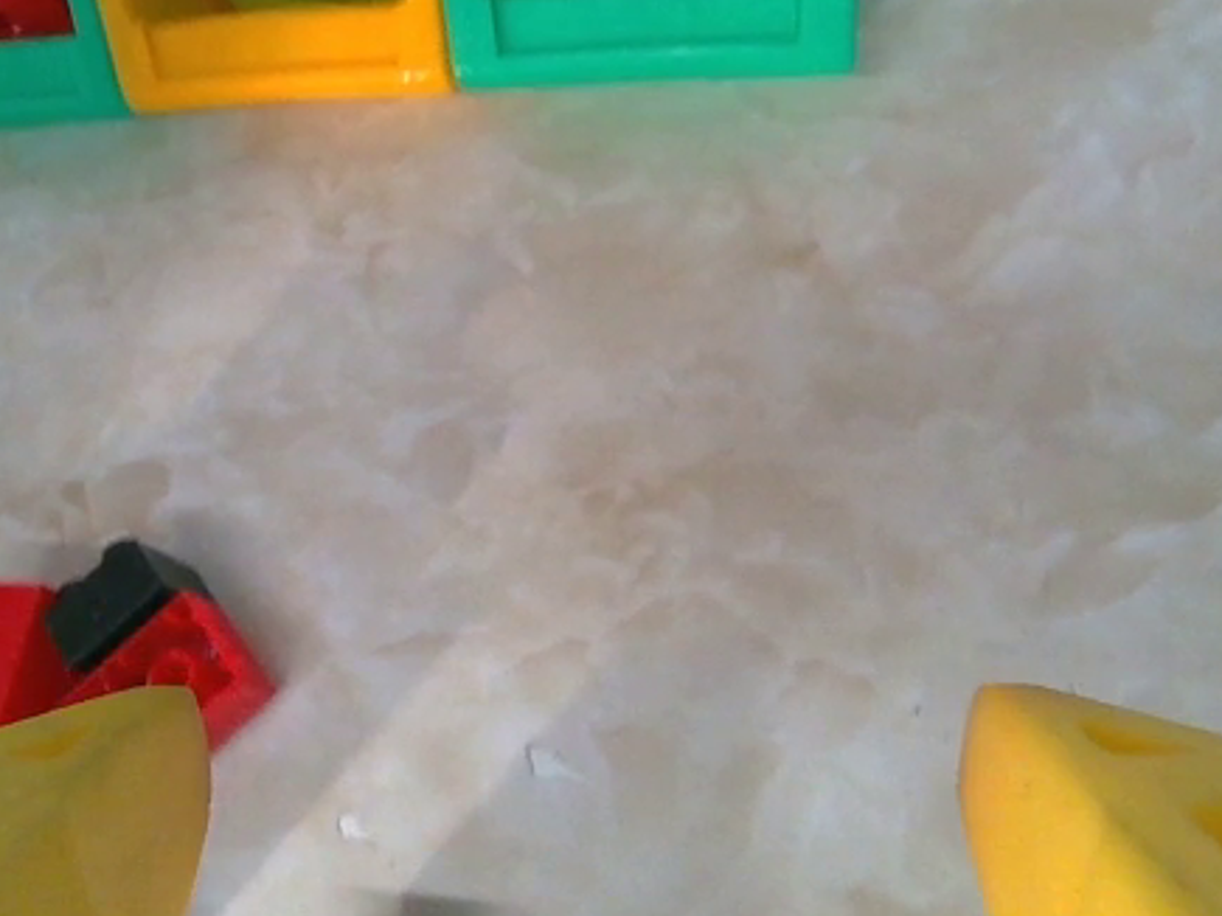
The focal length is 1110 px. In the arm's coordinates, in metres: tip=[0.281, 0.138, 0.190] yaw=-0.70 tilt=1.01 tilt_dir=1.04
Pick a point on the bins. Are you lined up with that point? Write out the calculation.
Bins: at (650, 18)
Where the gripper would land if lowered straight down: (804, 885)
Gap right in the picture ≈ -0.015 m
Gap up in the picture ≈ 0.223 m
Picture right, in the arm's axes = (cos(yaw), sin(yaw)) = (cos(-0.70), sin(-0.70)) = (0.765, -0.644)
Picture up, in the arm's axes = (-sin(yaw), cos(yaw)) = (0.644, 0.765)
Move = gap right × picture right + gap up × picture up = -0.015 × (0.765, -0.644) + 0.223 × (0.644, 0.765) = (0.132, 0.180) m
Goal = tip + move = (0.281, 0.138) + (0.132, 0.180) = (0.413, 0.318) m
Length of the move = √(0.132² + 0.180²) = 0.223 m
Lined up (within 0.02 m)? 0.223 ≥ 0.02, so no
